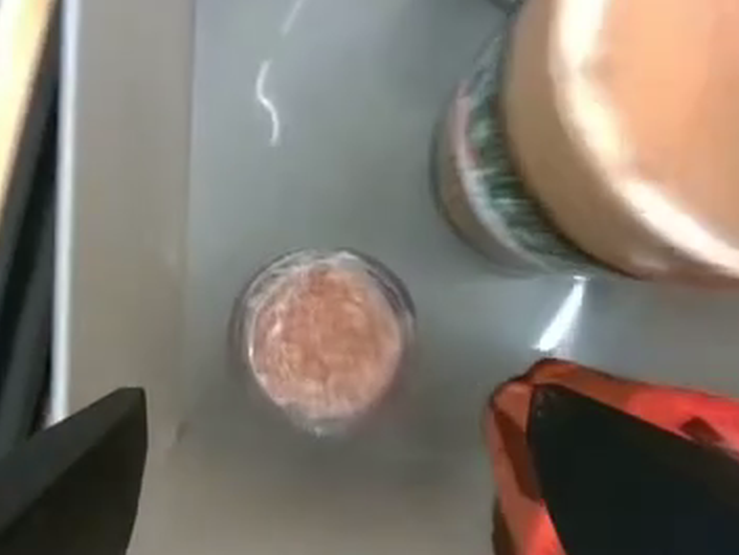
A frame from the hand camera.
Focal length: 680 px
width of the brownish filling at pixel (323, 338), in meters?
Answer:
0.042
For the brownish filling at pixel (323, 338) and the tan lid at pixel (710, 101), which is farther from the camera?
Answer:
brownish filling
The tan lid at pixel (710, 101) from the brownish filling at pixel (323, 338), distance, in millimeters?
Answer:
125
